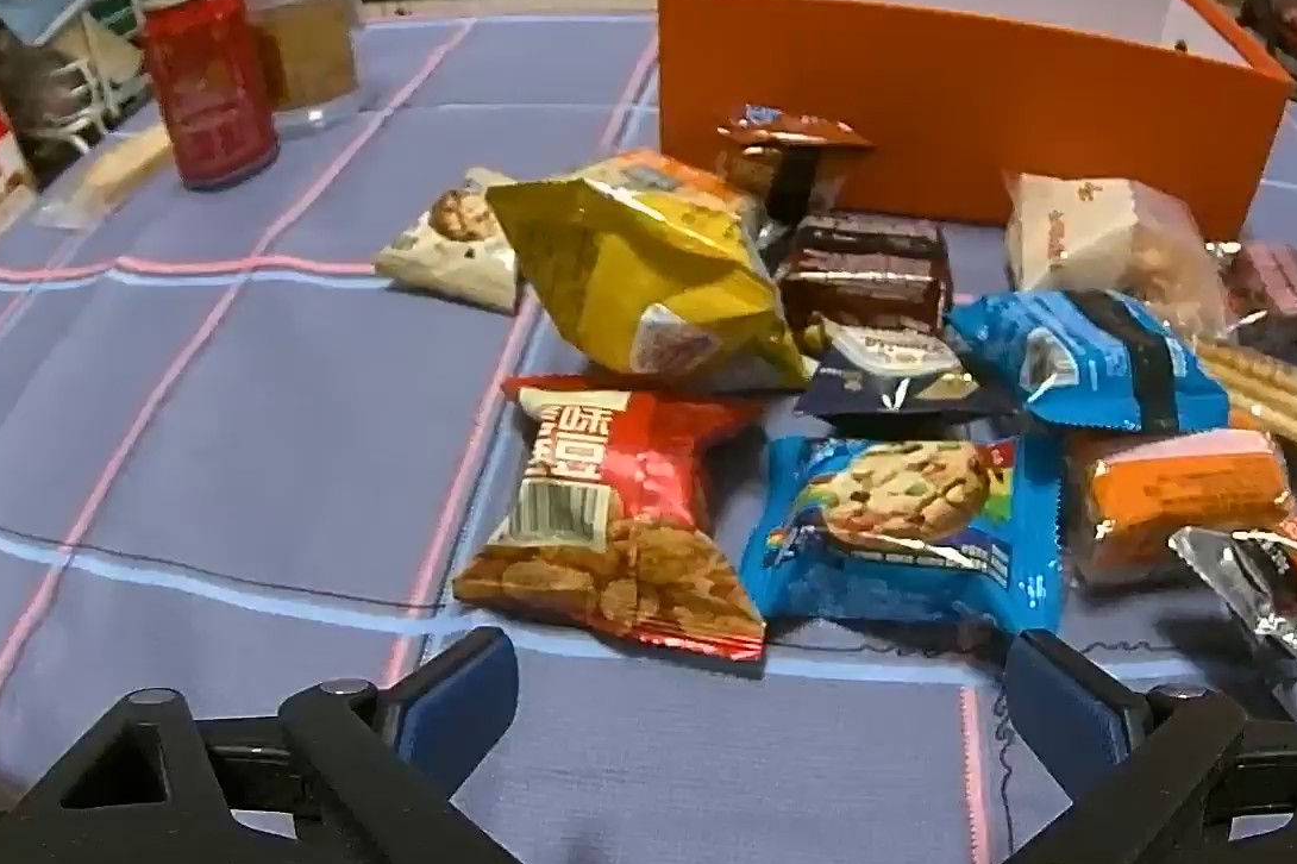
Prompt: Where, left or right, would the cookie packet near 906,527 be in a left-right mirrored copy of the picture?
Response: Left.

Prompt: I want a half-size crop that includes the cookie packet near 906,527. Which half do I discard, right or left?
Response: Left.

